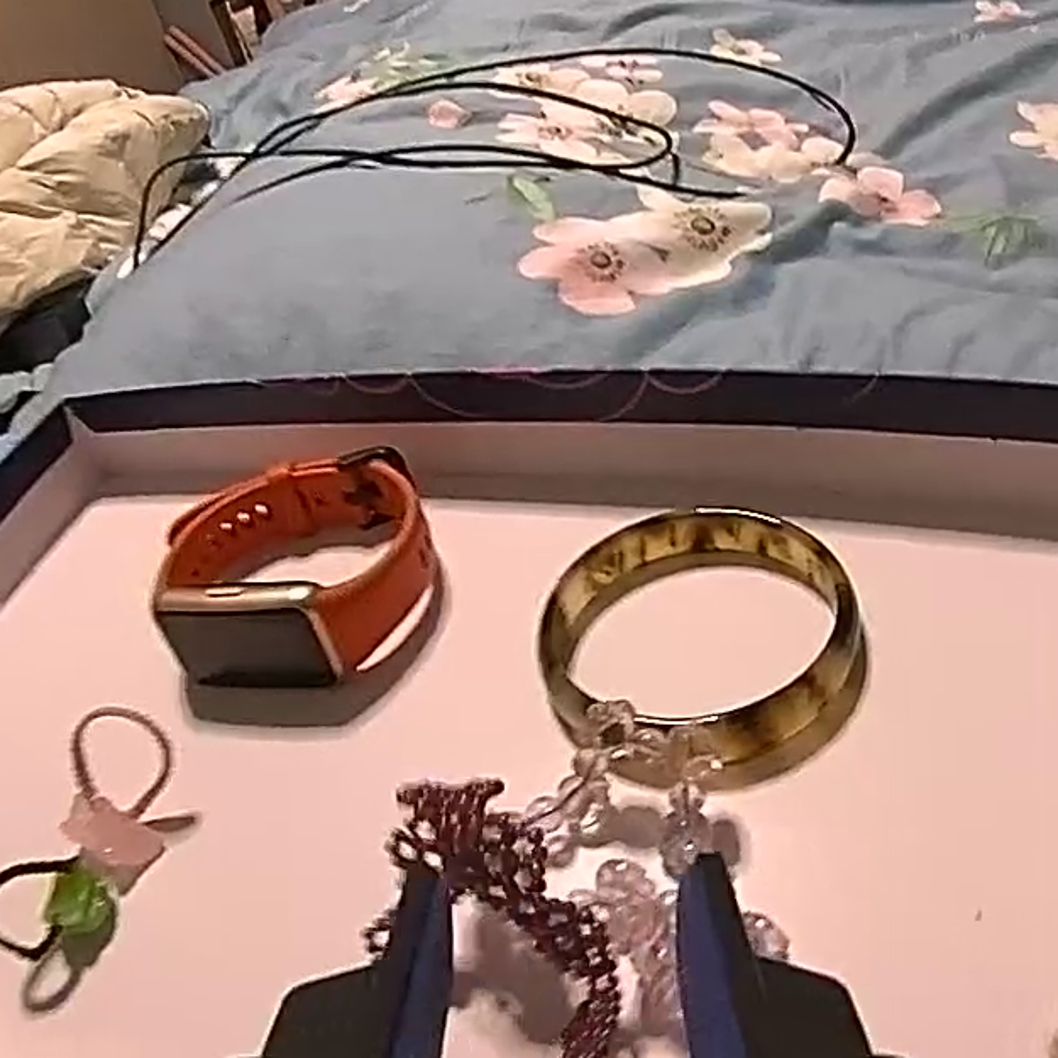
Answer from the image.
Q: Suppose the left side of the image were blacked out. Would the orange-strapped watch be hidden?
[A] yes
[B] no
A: [A]
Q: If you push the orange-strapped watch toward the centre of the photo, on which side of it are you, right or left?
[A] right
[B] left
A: [B]
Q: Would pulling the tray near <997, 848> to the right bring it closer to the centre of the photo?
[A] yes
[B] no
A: [B]
